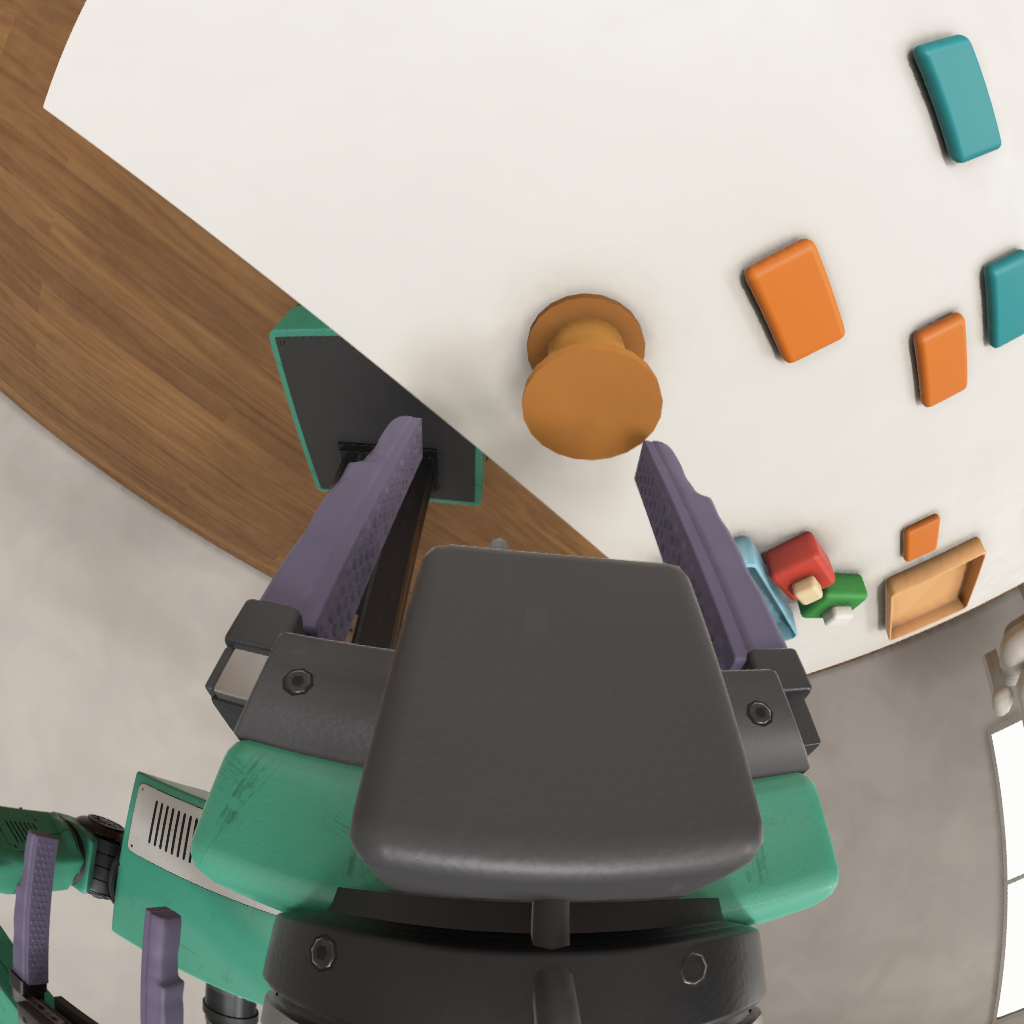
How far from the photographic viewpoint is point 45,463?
3.857ft

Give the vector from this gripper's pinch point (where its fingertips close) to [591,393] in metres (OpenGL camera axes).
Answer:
(0.023, 0.022, -0.003)

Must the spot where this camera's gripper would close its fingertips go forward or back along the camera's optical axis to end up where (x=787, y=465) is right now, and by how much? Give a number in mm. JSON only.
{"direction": "forward", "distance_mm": 87}

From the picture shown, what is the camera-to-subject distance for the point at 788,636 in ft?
1.30

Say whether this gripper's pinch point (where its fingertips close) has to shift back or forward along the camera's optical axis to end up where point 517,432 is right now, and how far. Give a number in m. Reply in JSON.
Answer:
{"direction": "forward", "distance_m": 0.087}

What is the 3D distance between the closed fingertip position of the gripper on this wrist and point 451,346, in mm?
81

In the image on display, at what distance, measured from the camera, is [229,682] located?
0.06 meters

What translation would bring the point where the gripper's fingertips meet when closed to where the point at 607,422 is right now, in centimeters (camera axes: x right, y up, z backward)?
(3.1, 1.3, -1.3)

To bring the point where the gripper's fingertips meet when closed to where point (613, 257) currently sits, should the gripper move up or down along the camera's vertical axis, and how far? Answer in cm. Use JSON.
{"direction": "up", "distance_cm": 8.4}

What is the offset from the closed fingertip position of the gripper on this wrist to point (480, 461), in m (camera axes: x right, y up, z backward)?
(-0.071, 0.078, -0.754)

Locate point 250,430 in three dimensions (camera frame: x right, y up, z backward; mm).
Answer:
(-781, 244, -1207)

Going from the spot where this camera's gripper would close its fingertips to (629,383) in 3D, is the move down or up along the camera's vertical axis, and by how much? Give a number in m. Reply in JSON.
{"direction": "up", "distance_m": 0.025}

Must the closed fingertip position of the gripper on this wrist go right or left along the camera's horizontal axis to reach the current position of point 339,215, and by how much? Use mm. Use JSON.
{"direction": "left", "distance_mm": 81}

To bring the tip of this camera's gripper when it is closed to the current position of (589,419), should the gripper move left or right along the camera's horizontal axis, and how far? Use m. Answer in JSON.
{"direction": "right", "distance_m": 0.024}

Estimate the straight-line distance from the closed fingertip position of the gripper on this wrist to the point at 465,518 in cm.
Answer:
131.0

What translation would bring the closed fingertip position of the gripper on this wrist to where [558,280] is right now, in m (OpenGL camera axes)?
(0.013, 0.077, -0.015)

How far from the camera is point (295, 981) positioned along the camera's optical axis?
23mm

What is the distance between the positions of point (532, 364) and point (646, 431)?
66mm

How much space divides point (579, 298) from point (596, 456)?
7.0 centimetres

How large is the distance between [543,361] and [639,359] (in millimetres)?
36
